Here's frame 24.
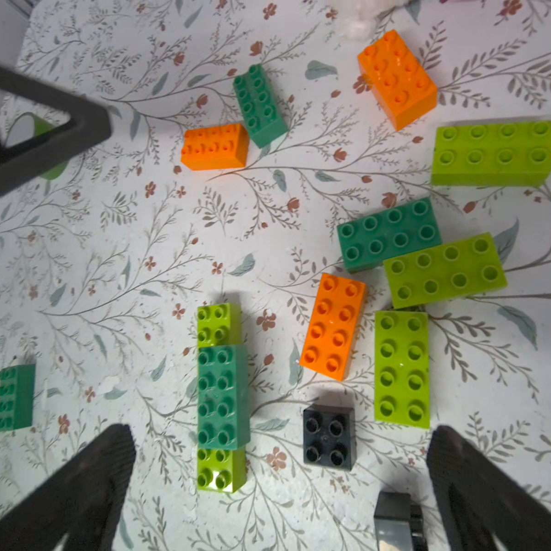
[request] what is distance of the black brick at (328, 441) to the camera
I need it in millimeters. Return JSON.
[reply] {"answer_mm": 201}
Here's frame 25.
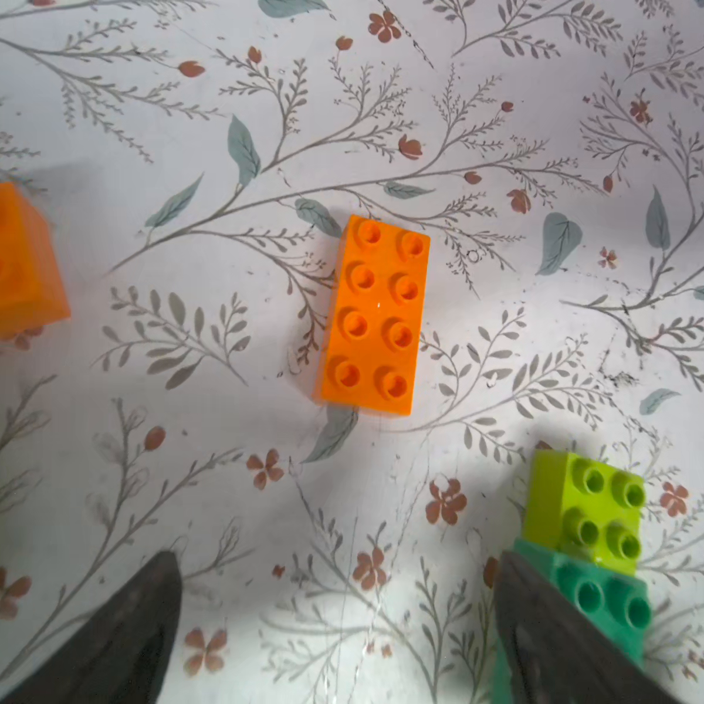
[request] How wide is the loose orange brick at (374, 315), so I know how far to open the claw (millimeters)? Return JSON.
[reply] {"answer_mm": 33}
